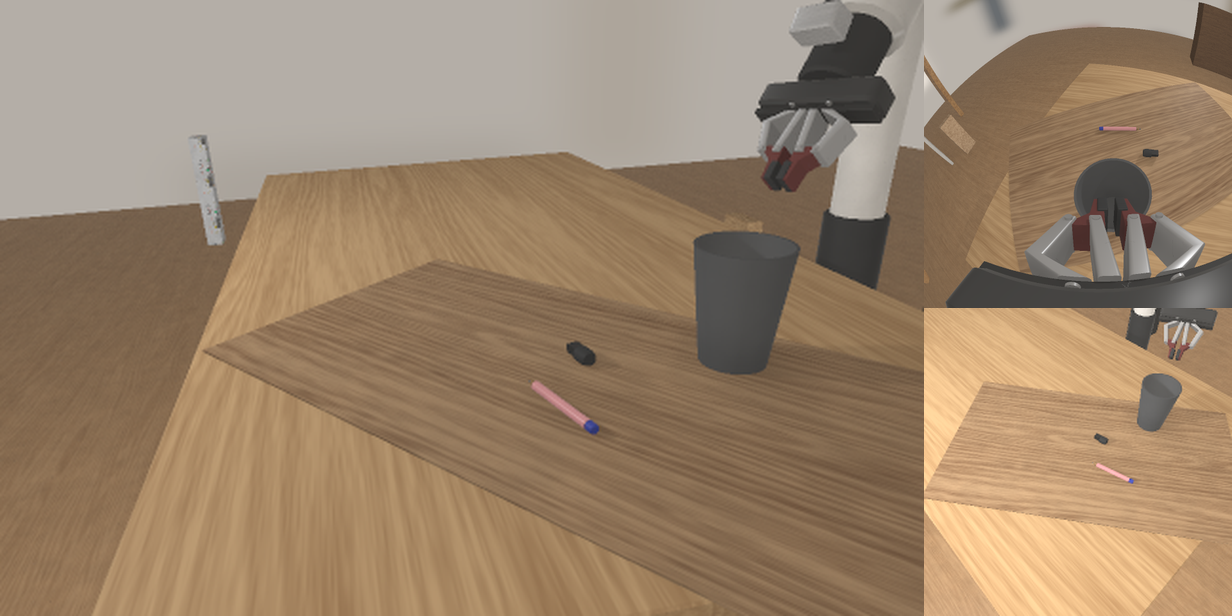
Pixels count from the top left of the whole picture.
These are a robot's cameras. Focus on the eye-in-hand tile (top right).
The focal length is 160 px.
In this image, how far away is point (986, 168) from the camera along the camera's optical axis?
1344 mm

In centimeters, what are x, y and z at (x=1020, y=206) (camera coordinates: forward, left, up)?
(29.9, 12.0, -10.7)

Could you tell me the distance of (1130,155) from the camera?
0.313 metres

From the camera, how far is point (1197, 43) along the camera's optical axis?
1415 mm

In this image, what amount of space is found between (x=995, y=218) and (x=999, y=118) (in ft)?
5.652

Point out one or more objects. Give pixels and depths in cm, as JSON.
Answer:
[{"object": "cup", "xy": [1111, 186], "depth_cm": 23.9}, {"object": "plug", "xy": [1150, 153], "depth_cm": 29.0}, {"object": "pen", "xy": [1118, 128], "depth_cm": 34.7}]

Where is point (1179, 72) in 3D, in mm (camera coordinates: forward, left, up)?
(1644, -1379, 1136)

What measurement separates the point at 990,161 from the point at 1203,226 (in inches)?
63.11

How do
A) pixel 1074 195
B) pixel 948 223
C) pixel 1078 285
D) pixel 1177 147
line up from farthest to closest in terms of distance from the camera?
pixel 948 223, pixel 1177 147, pixel 1074 195, pixel 1078 285

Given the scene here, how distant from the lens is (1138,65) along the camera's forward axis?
185.5cm

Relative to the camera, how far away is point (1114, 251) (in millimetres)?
222

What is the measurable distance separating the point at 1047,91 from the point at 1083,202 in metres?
1.867

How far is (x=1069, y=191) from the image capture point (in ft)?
0.973

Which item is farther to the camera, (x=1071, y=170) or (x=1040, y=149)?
(x=1040, y=149)

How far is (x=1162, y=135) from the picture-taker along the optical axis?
0.324 metres

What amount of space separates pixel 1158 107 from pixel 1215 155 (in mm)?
199

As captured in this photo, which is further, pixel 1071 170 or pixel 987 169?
pixel 987 169

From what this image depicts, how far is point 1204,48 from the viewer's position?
141.2cm
